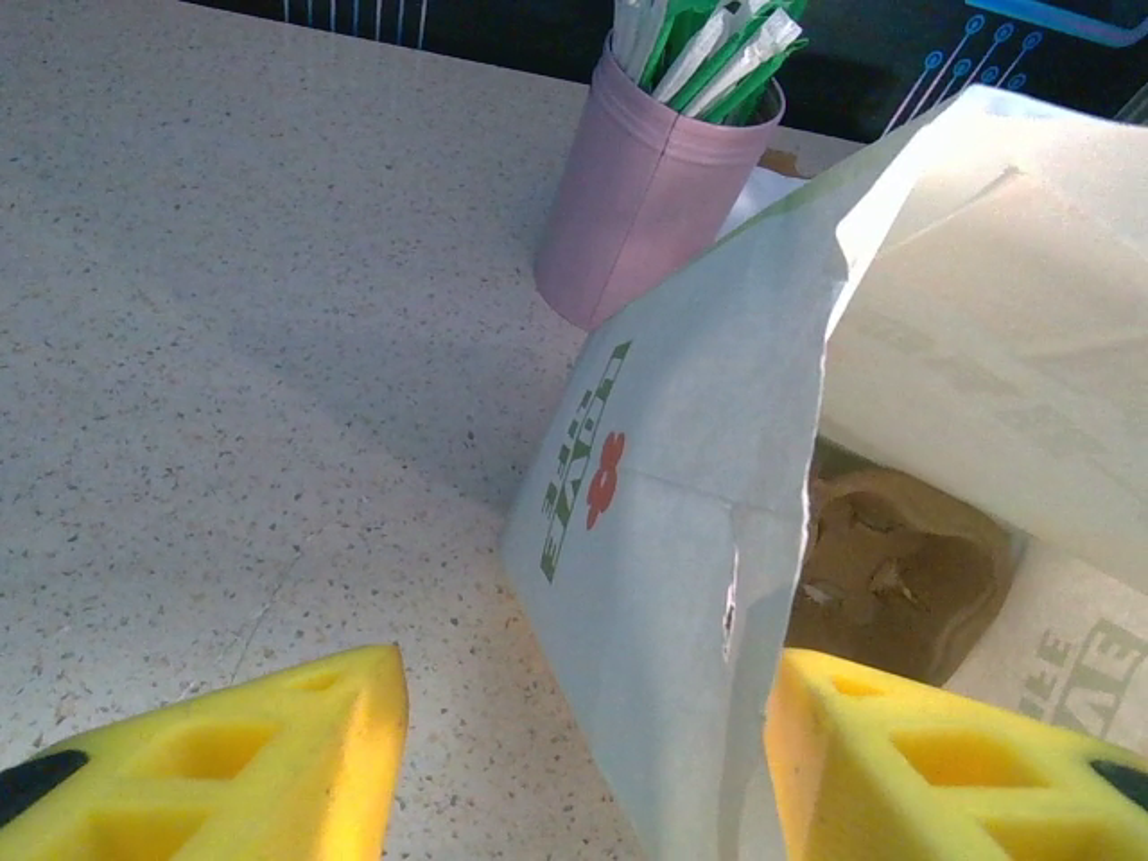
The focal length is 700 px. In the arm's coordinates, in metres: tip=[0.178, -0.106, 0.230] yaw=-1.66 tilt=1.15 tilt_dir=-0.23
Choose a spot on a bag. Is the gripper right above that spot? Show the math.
Bag: at (1050, 219)
Where the gripper would land: (406, 857)
Error right in the image ≈ 0.060 m
Error up in the image ≈ 0.063 m
Image right, in the arm's axes = (cos(yaw), sin(yaw)) = (cos(-1.66), sin(-1.66)) = (-0.089, -0.996)
Image up, in the arm's axes = (-sin(yaw), cos(yaw)) = (0.996, -0.089)
Move = error right * image right + error up * image up = 0.060 * (-0.089, -0.996) + 0.063 * (0.996, -0.089) = (0.057, -0.065) m
Target = tip + move = (0.178, -0.106) + (0.057, -0.065) = (0.235, -0.171) m
Length of the move = sqrt(0.057^2 + (-0.065)^2) = 0.086 m
Lined up (within 0.02 m)? 0.086 >= 0.02, so no
